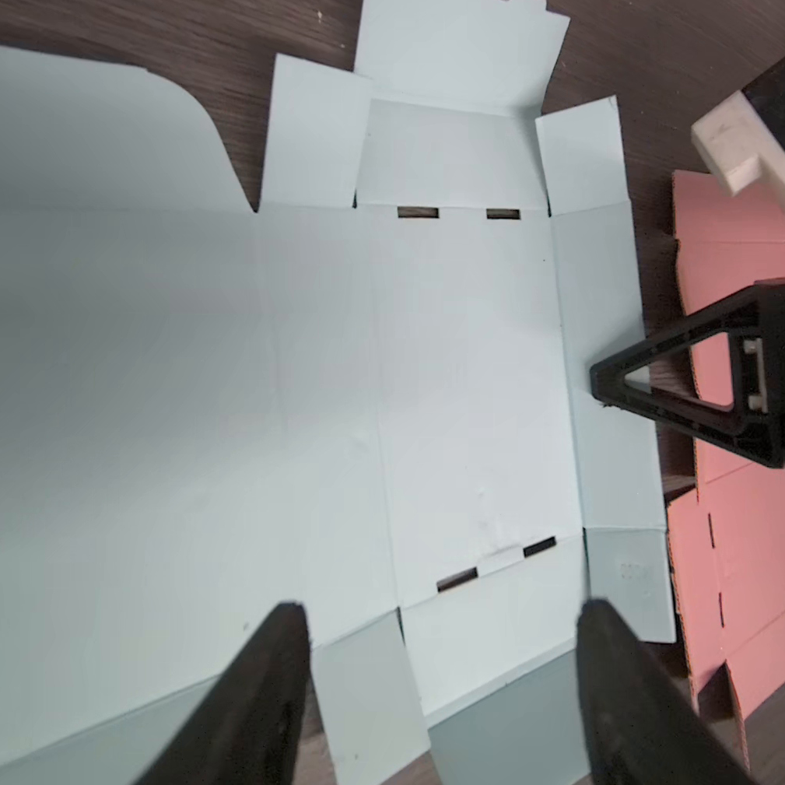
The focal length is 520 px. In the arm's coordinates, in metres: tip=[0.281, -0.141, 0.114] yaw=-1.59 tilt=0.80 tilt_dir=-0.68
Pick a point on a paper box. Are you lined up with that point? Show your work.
Paper box: at (73, 410)
Where the gripper would land if it went straight down: (271, 529)
Offset right in the picture ≈ -0.060 m
Offset up in the picture ≈ 0.038 m
Picture right, in the arm's axes = (cos(yaw), sin(yaw)) = (cos(-1.59), sin(-1.59)) = (-0.019, -1.000)
Picture up, in the arm's axes = (-sin(yaw), cos(yaw)) = (1.000, -0.019)
Move = offset right × picture right + offset up × picture up = -0.060 × (-0.019, -1.000) + 0.038 × (1.000, -0.019) = (0.039, 0.059) m
New position = tip + move = (0.281, -0.141) + (0.039, 0.059) = (0.320, -0.082) m
Length of the move = √(0.039² + 0.059²) = 0.071 m
Lined up (within 0.02 m)? 0.071 ≥ 0.02, so no
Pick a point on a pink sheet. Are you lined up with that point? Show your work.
Pink sheet: at (763, 537)
Where the gripper would land if it went straight down: (271, 529)
Offset right in the picture ≈ 0.328 m
Offset up in the picture ≈ -0.041 m
Picture right, in the arm's axes = (cos(yaw), sin(yaw)) = (cos(-1.59), sin(-1.59)) = (-0.019, -1.000)
Picture up, in the arm's axes = (-sin(yaw), cos(yaw)) = (1.000, -0.019)
Move = offset right × picture right + offset up × picture up = 0.328 × (-0.019, -1.000) + (-0.041) × (1.000, -0.019) = (-0.047, -0.327) m
New position = tip + move = (0.281, -0.141) + (-0.047, -0.327) = (0.234, -0.468) m
Length of the move = √((-0.047)² + (-0.327)²) = 0.330 m
Lined up (within 0.02 m)? 0.330 ≥ 0.02, so no
